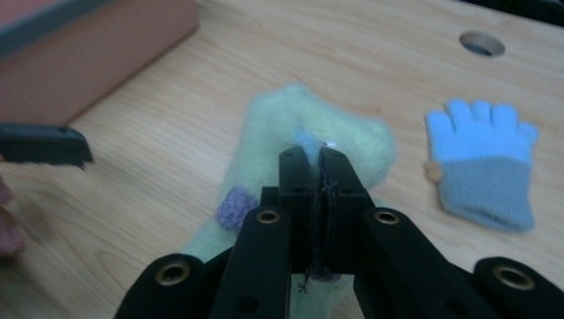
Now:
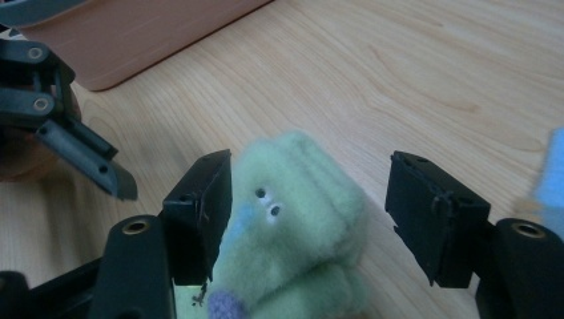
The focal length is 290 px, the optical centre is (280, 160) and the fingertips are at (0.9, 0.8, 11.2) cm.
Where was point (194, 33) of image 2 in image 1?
[116, 78]
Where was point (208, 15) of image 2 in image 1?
[129, 59]
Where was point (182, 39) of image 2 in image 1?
[105, 85]
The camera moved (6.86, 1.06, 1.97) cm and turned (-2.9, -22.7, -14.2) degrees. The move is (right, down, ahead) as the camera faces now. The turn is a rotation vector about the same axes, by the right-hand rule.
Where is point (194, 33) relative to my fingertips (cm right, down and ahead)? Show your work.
Match in image 1: (116, 78)
Lens distortion: small
Corrected for the turn = (116, 78) rotated by (2.9, 22.7, 14.2) degrees = (266, 51)
Parallax in x = 266 - 194 = 72 px
Pixels from centre = 266 - 280 = -14 px
Depth = (focal length · move right - pixels from centre · move ahead) / parallax = (290 · 6.86 - (-14) · 1.97) / 72 = (1989.4 - (-27.58)) / 72 = 2016.98 / 72 = 28.0 cm
Right of the camera = (x - centre x) · depth / focal length = (194 - 280) · 28.0 / 290 = -8.3 cm
Down from the camera = (y - centre y) · depth / focal length = (33 - 160) · 28.0 / 290 = -12.3 cm
Offset = (right, down, depth) - fingertips = (-8.3, -12.3, 28.0) - (0.9, 0.8, 11.2) = (-9.2, -13.1, 16.8) cm
Between the fingers? no
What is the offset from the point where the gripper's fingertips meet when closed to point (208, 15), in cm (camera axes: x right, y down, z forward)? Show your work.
Match in image 1: (129, 59)
Lens distortion: small
Corrected for the turn = (129, 59) rotated by (2.9, 22.7, 14.2) degrees = (281, 35)
Parallax in x = 281 - 208 = 73 px
Pixels from centre = 281 - 280 = 1 px
Depth = (focal length · move right - pixels from centre · move ahead) / parallax = (290 · 6.86 - 1 · 1.97) / 73 = (1989.4 - 1.97) / 73 = 1987.43 / 73 = 27.2 cm
Right of the camera ≈ -6.9 cm
Down from the camera ≈ -13.7 cm
Offset = (right, down, depth) - fingertips = (-6.9, -13.7, 27.2) - (0.9, 0.8, 11.2) = (-7.8, -14.5, 16.0) cm
Between the fingers? no
